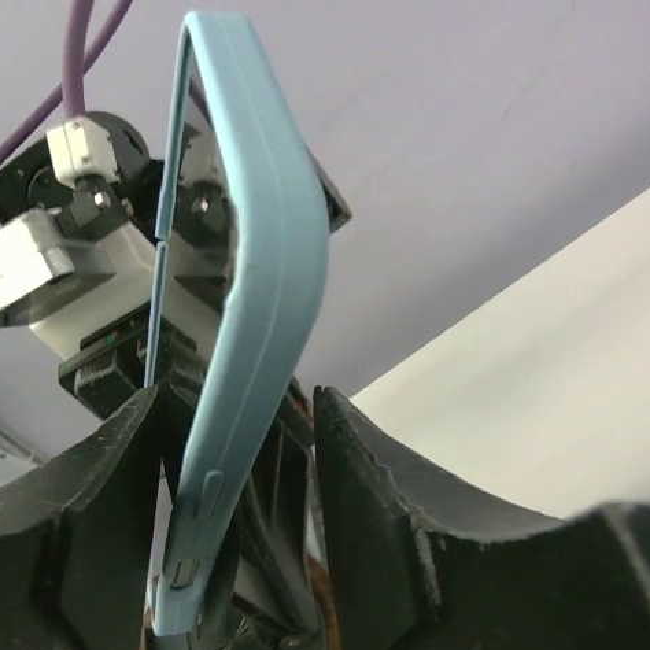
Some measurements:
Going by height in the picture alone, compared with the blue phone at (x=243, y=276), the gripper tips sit lower.
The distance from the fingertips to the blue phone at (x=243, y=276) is 7.6 centimetres.
